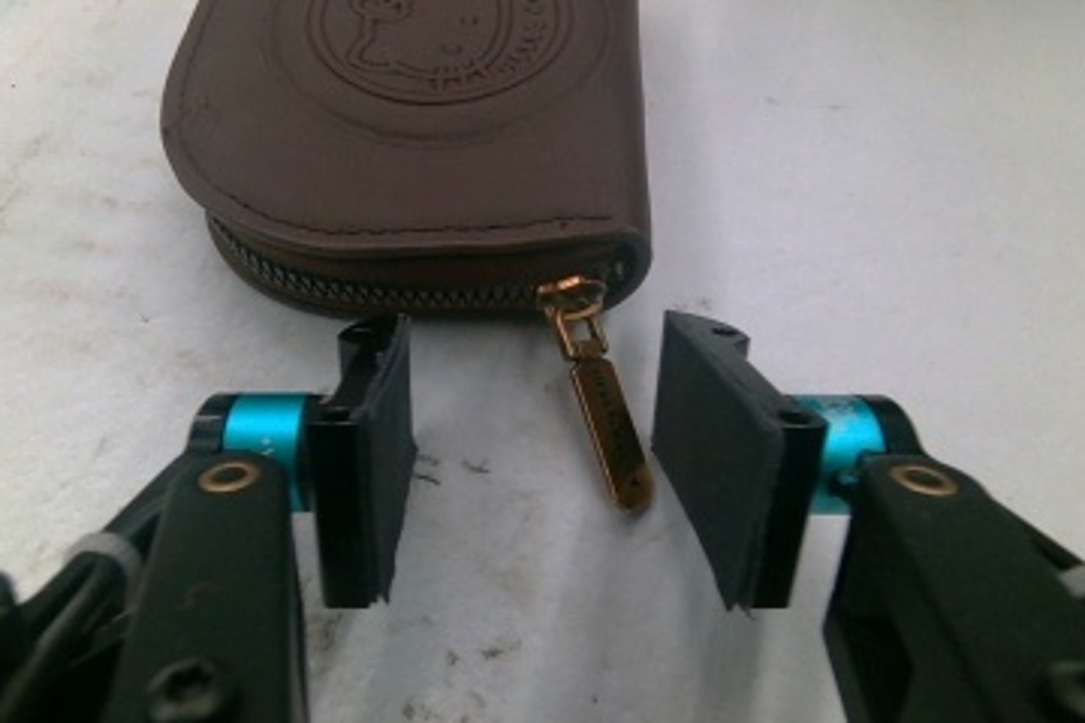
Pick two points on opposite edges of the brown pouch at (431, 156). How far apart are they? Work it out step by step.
True span ≈ 7.8 cm
Opposite edges: (170, 156), (643, 156)
Span in pixels = 643 − 170 = 473 px
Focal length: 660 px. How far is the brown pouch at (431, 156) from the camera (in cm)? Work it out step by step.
Depth = focal length × true span ÷ span in pixels = 660 × 7.8 ÷ 473 = 10.9 cm
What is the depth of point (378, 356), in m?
0.09
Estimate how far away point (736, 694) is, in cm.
9.1
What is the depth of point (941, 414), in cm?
11.2
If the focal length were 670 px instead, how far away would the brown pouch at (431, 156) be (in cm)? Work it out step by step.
Depth = focal length × true span ÷ span in pixels = 670 × 7.8 ÷ 473 = 11.0 cm
